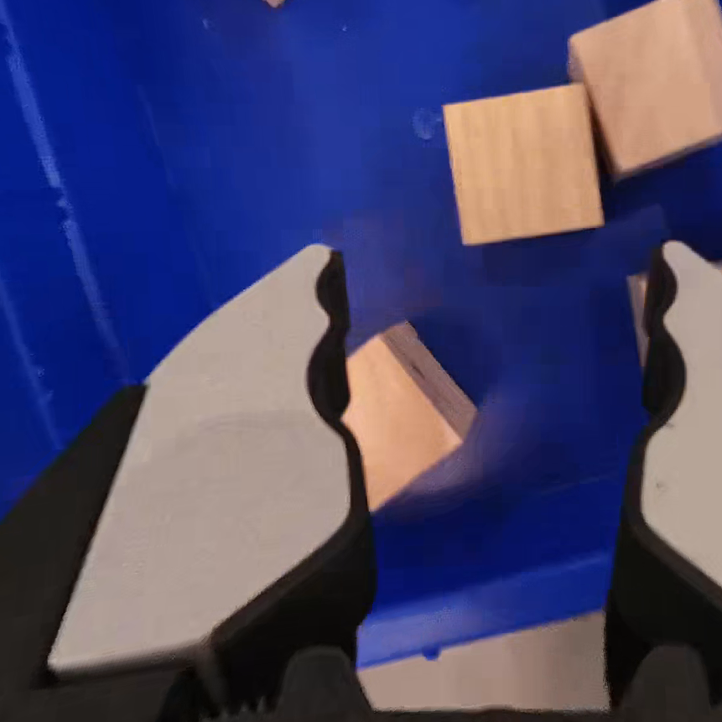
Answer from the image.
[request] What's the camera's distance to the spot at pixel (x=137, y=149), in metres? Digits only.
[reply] 0.237
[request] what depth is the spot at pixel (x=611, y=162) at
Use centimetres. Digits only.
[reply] 17.2
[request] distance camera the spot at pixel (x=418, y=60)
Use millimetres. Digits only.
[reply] 217
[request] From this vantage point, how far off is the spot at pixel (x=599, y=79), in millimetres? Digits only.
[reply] 164
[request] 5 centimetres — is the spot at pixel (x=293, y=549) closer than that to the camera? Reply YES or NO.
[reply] NO
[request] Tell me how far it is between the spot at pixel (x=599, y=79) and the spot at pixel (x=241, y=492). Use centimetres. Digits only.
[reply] 14.4
